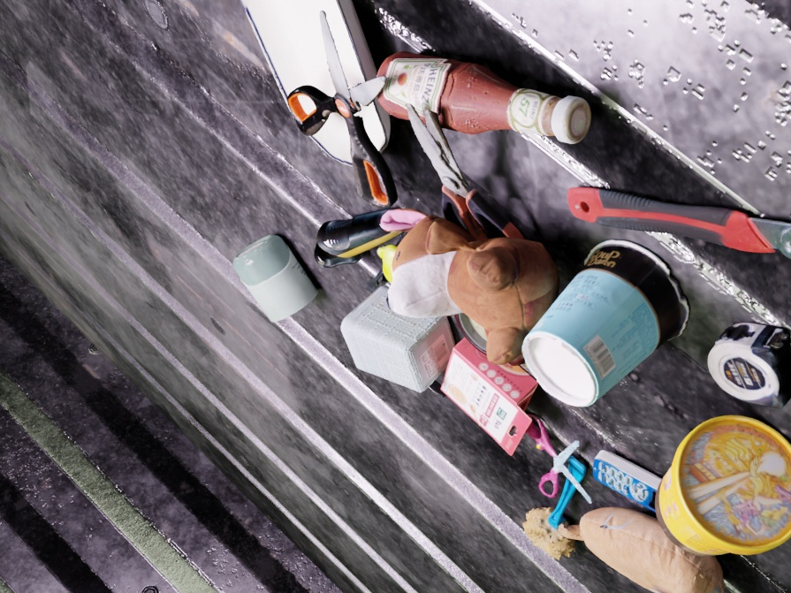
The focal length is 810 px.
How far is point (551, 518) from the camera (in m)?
1.058
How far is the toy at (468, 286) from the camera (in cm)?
76.4
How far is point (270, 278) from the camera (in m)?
1.152
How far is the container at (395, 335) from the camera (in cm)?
101.8
